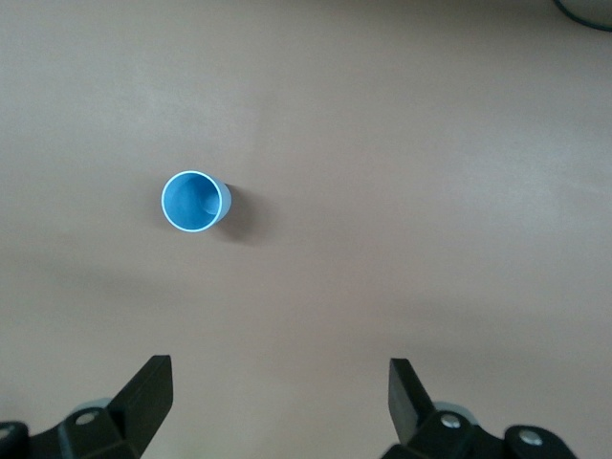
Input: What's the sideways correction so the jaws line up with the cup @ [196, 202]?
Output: Left 6.2 inches.
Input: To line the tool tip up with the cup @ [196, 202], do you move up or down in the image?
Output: Up.
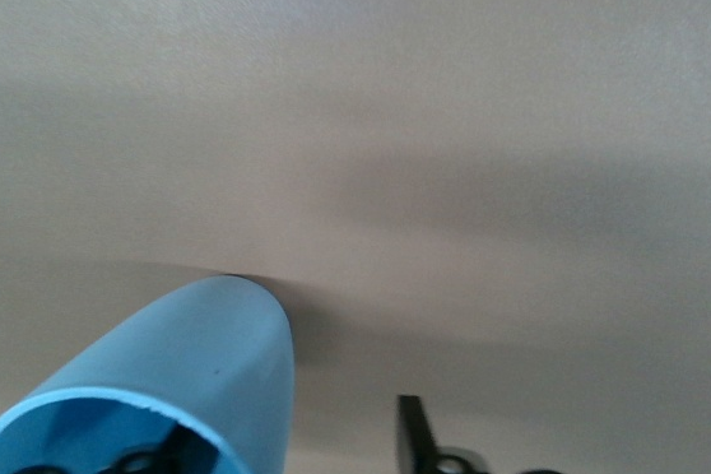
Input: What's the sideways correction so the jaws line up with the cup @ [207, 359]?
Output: Left 1.1 inches.
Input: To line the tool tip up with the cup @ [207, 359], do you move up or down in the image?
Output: Up.
